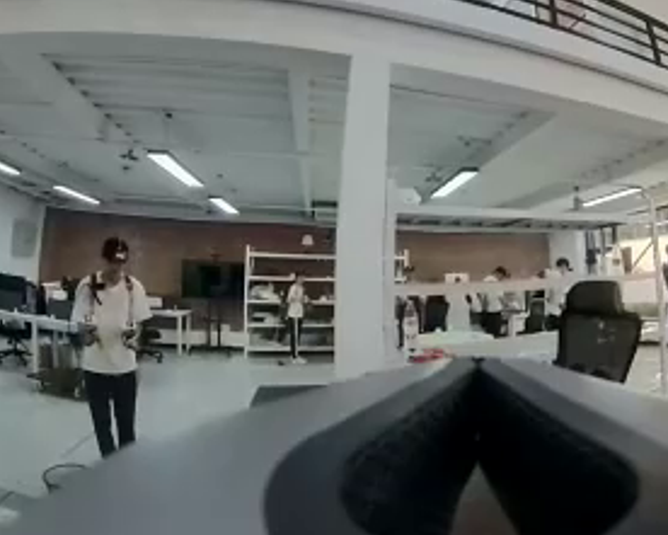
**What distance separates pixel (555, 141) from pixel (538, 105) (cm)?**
about 138.8 cm

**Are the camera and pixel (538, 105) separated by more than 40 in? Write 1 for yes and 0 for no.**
1

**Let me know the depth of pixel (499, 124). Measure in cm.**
about 273.1 cm

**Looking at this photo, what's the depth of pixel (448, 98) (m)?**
about 2.382 m

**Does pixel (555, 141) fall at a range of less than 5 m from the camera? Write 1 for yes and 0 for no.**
1

